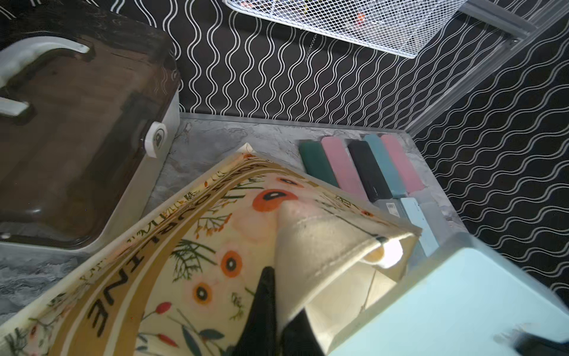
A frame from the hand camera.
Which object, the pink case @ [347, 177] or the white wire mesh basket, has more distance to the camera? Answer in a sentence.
The pink case is more distant.
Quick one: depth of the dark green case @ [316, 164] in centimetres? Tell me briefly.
Roughly 58.6 centimetres.
